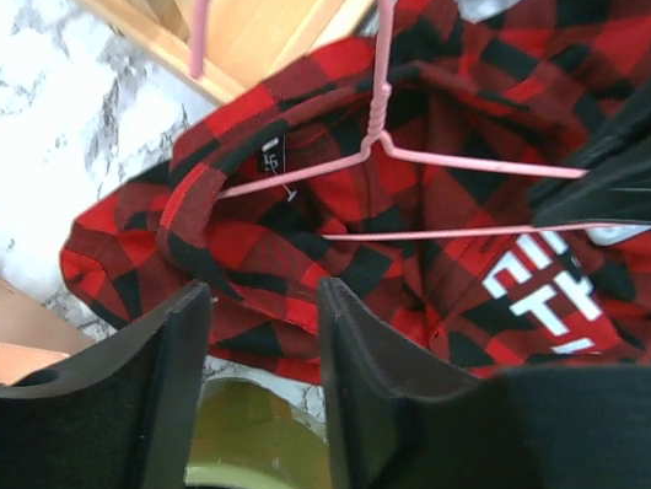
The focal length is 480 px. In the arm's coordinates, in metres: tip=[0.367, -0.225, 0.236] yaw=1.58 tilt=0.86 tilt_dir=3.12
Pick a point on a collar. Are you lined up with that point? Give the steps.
Collar: at (263, 294)
Where the gripper would land if lowered vertically: (264, 255)
Error right in the image ≈ -0.001 m
Error up in the image ≈ -0.021 m
Image right, in the arm's axes = (cos(yaw), sin(yaw)) = (cos(1.58), sin(1.58)) = (-0.009, 1.000)
Image up, in the arm's axes = (-sin(yaw), cos(yaw)) = (-1.000, -0.009)
Move = error right * image right + error up * image up = -0.001 * (-0.009, 1.000) + (-0.021) * (-1.000, -0.009) = (0.021, -0.001) m
Goal = tip + move = (0.367, -0.225) + (0.021, -0.001) = (0.388, -0.226) m
Distance to move = sqrt(0.021^2 + (-0.001)^2) = 0.021 m
Lined up (within 0.02 m)? 0.021 >= 0.02, so no
